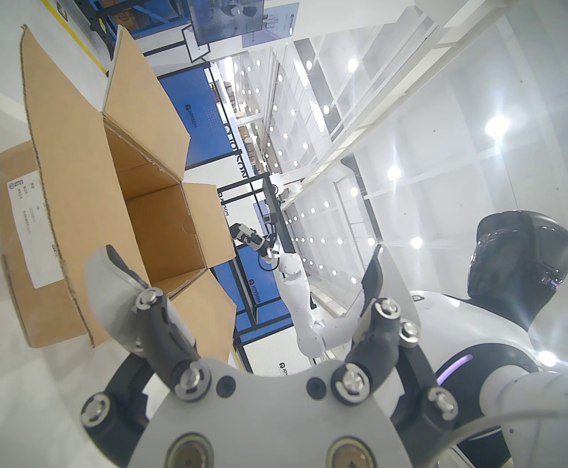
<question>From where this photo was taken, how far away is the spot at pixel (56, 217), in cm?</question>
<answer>11.8 cm</answer>
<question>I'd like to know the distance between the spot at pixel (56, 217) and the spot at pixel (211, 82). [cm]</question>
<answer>417.7 cm</answer>
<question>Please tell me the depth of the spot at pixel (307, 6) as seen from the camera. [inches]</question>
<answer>104.0 in</answer>
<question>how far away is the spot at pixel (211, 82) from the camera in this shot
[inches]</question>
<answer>131.7 in</answer>
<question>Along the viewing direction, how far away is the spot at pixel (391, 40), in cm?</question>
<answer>356.8 cm</answer>
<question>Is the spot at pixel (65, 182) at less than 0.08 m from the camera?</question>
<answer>no</answer>
